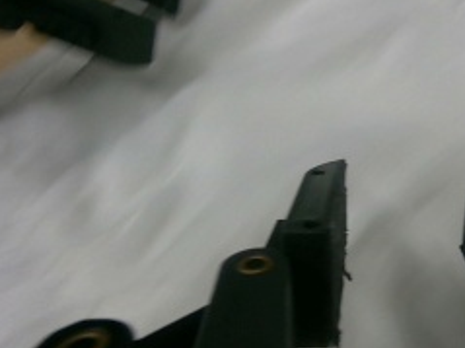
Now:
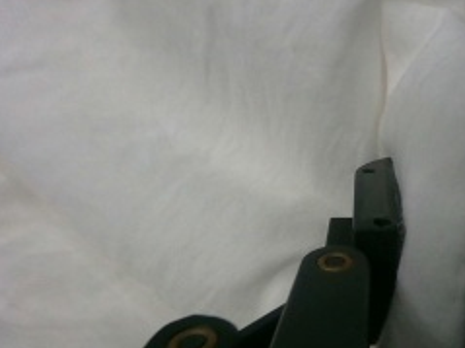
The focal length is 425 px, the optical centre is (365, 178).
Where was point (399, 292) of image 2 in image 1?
moved
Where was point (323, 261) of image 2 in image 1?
on the gripper
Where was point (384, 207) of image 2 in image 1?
on the gripper
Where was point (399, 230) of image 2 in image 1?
on the gripper
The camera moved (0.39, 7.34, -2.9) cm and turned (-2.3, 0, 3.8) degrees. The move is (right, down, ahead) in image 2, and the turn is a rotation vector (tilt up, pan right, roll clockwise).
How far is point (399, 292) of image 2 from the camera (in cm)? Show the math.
Same point in image 1: it moved, so can't triangulate
Estimated depth ~ 8.0 cm
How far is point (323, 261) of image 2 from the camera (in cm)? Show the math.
Same point in image 1: it moves with the camera, so can't triangulate
Estimated depth ~ 7.3 cm
